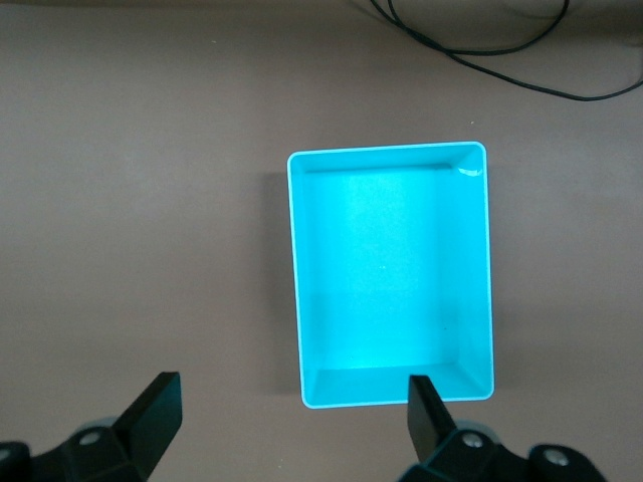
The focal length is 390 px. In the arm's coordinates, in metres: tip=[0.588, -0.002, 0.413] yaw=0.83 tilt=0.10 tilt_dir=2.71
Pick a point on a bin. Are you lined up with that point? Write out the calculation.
Bin: at (392, 272)
Where the gripper would land: (322, 277)
Offset right in the image: about 0.102 m
Offset up in the image: about 0.005 m
Image right, in the arm's axes = (cos(yaw), sin(yaw)) = (cos(0.83), sin(0.83)) = (0.675, 0.738)
Image up, in the arm's axes = (-sin(yaw), cos(yaw)) = (-0.738, 0.675)
Move = offset right * image right + offset up * image up = 0.102 * (0.675, 0.738) + 0.005 * (-0.738, 0.675) = (0.065, 0.079) m
New position = tip + move = (0.588, -0.002) + (0.065, 0.079) = (0.653, 0.077) m
Distance to move = sqrt(0.065^2 + 0.079^2) = 0.102 m
Lined up (within 0.02 m)? 0.102 >= 0.02, so no
